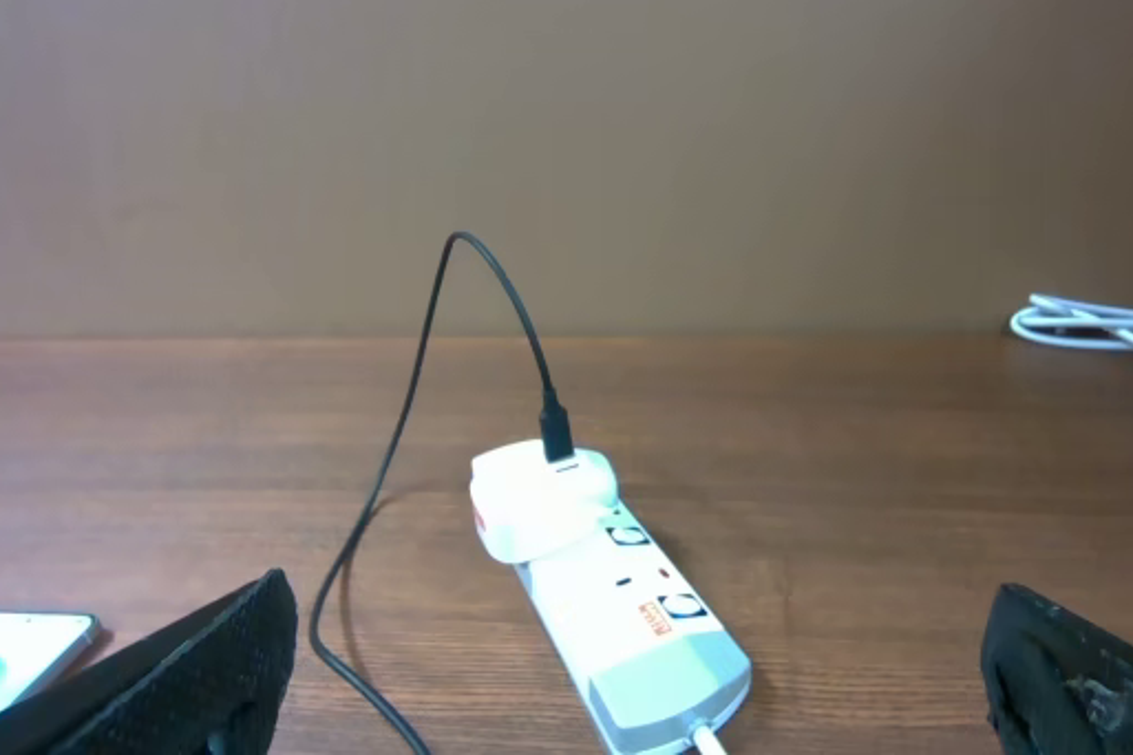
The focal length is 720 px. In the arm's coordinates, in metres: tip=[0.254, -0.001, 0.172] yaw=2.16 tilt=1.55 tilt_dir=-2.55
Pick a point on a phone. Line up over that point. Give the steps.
Phone: pixel (12, 647)
Going straight down, the gripper lands: below the image
Error right in the image ≈ -0.287 m
Error up in the image ≈ 0.158 m
Image right, in the arm's axes = (cos(yaw), sin(yaw)) = (cos(2.16), sin(2.16)) = (-0.556, 0.831)
Image up, in the arm's axes = (-sin(yaw), cos(yaw)) = (-0.831, -0.556)
Move = error right × image right + error up × image up = -0.287 × (-0.556, 0.831) + 0.158 × (-0.831, -0.556) = (0.028, -0.326) m
Target = tip + move = (0.254, -0.001) + (0.028, -0.326) = (0.282, -0.327) m
Length of the move = √(0.028² + (-0.326)²) = 0.327 m
Lined up already (within 0.02 m)? 0.327 ≥ 0.02, so no
